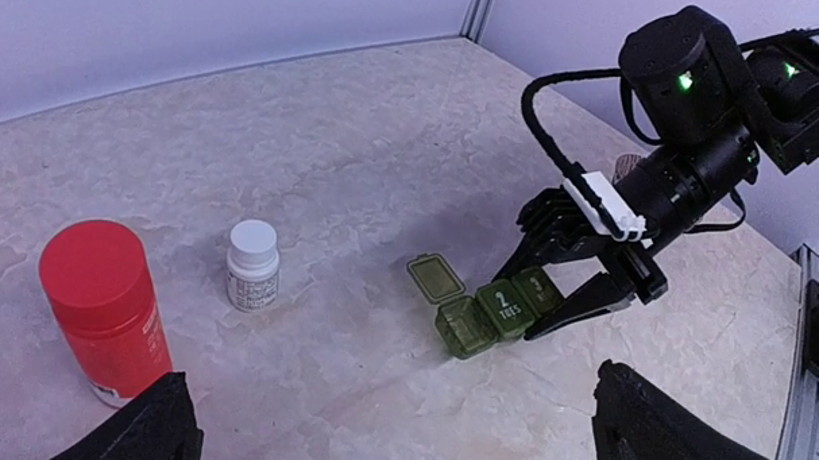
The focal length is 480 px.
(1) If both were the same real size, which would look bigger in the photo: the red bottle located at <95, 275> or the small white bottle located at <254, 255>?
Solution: the red bottle
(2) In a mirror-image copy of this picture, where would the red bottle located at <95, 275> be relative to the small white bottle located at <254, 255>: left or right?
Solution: right
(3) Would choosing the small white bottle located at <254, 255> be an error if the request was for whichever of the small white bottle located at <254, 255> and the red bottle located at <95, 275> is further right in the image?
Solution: no
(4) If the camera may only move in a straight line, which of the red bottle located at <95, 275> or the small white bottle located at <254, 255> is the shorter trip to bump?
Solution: the red bottle
